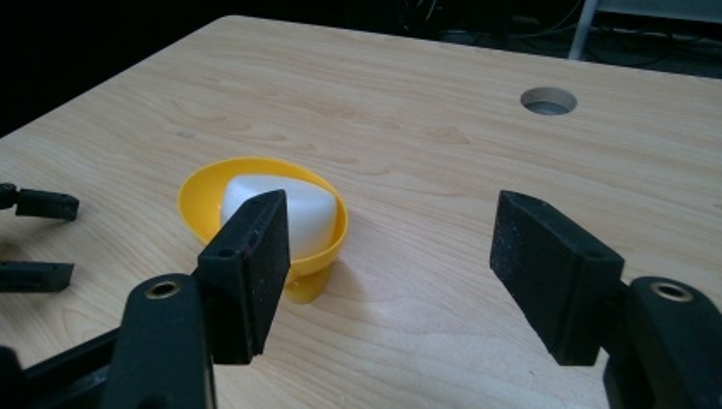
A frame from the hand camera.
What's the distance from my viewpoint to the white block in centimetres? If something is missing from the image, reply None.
roughly 19.8 cm

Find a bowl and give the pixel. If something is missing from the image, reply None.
<203, 195>

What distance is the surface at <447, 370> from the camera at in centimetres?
roughly 20.3 cm

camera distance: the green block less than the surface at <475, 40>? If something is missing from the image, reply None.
None

